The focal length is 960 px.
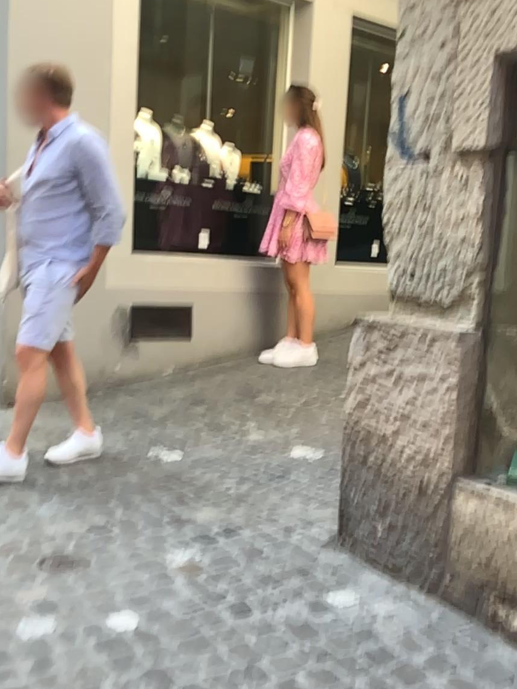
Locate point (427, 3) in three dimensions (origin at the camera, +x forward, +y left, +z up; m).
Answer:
(3.06, -0.53, 1.06)

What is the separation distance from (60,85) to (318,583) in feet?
7.82

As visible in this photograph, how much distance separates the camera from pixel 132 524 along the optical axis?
11.8 feet

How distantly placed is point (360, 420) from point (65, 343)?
1581 mm

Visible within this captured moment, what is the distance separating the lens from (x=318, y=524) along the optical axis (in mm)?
3626

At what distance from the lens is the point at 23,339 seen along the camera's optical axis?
4.16 meters

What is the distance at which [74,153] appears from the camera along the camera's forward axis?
4.10m

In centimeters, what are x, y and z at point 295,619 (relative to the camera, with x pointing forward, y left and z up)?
(285, -11, -83)

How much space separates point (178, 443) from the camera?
4.71m

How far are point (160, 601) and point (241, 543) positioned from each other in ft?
1.83

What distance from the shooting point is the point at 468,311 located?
2.94 meters

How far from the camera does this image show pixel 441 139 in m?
2.99

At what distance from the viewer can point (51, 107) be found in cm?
416

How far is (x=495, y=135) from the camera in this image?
2.87m

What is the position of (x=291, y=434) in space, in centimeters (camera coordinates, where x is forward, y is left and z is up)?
(486, -17, -45)
